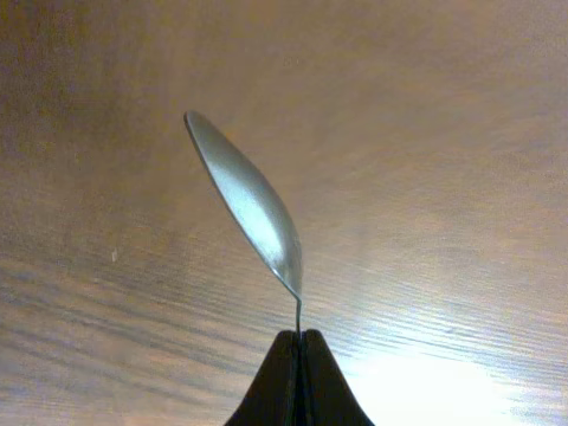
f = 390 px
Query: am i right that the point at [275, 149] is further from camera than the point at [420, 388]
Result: Nope.
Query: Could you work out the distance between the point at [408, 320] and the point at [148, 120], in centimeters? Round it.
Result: 14 cm.
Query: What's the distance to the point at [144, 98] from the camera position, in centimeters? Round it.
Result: 14 cm.
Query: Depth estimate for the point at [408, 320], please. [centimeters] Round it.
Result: 17 cm.
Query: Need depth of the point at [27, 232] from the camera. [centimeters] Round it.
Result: 13 cm.
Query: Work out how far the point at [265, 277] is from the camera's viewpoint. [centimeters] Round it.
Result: 15 cm.
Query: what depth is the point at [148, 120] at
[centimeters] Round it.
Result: 14 cm.
